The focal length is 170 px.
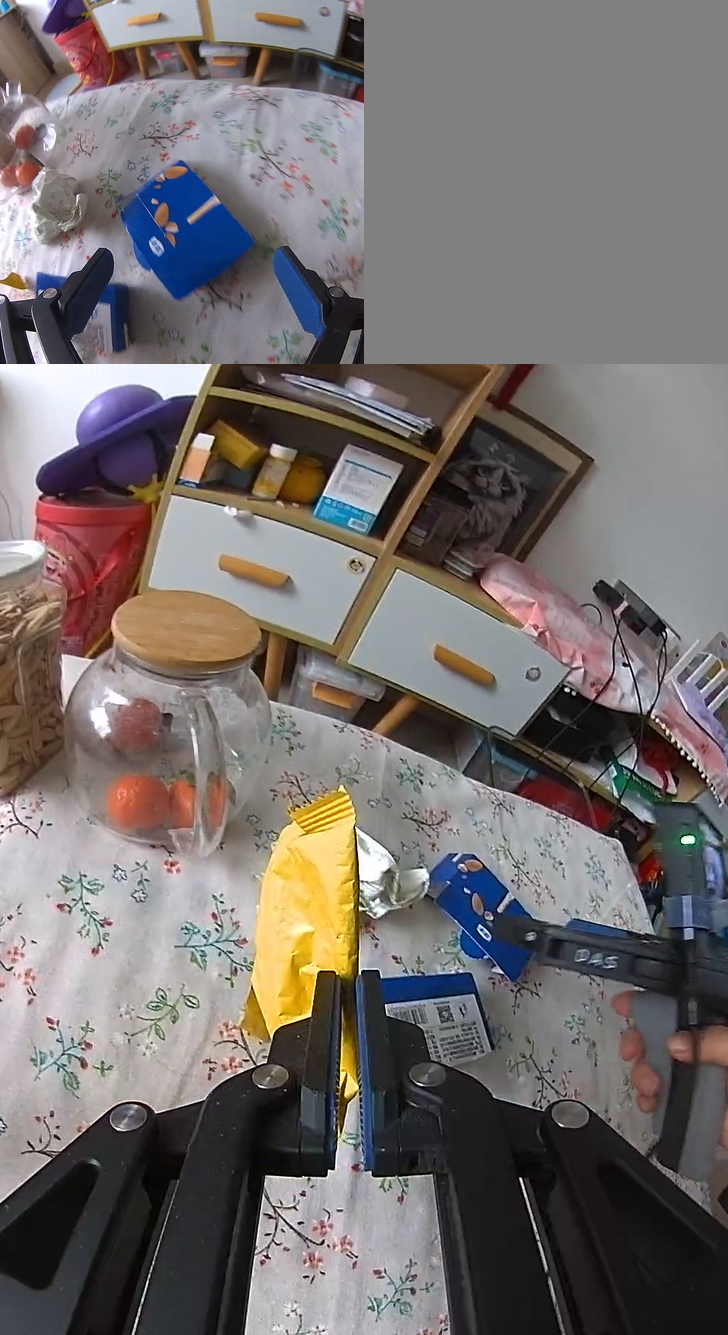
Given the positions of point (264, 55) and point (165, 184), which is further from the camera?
point (264, 55)

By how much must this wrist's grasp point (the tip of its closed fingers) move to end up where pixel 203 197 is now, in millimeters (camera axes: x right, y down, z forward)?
(7, -28, 10)

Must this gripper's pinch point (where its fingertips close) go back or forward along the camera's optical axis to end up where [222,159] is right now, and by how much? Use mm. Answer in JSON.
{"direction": "forward", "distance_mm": 59}

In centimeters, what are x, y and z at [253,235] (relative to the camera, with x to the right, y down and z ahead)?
(6.0, 4.5, 14.7)

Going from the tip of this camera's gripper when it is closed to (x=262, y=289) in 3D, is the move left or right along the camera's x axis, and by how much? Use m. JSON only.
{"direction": "right", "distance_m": 0.056}

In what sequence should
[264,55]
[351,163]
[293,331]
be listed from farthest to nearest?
1. [264,55]
2. [351,163]
3. [293,331]

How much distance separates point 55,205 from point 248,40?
0.628 meters

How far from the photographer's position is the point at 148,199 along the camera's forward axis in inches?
5.78

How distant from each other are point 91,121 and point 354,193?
0.326 metres

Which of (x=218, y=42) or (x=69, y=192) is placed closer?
(x=69, y=192)

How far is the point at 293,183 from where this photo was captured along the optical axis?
0.157 m

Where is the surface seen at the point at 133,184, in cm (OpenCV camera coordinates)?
(-4.9, 0.2, 18.9)

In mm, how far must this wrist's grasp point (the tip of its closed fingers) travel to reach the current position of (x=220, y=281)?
48

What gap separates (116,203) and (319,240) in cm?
19.6

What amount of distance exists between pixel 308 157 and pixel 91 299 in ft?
0.701

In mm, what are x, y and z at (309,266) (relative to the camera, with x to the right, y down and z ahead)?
(105, 70, 121)

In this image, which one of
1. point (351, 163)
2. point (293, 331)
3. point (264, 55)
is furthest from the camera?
point (264, 55)

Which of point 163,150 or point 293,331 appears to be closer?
point 293,331

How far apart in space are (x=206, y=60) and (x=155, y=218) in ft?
2.333

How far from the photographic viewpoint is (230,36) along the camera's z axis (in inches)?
17.71

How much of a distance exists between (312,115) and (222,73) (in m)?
0.564

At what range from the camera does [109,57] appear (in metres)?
0.702

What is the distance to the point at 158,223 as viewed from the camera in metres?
0.136

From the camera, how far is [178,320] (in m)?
0.130

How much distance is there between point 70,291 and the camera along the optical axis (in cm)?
6.3

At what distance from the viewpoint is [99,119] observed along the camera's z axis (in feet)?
0.745

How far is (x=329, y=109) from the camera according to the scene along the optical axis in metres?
0.180
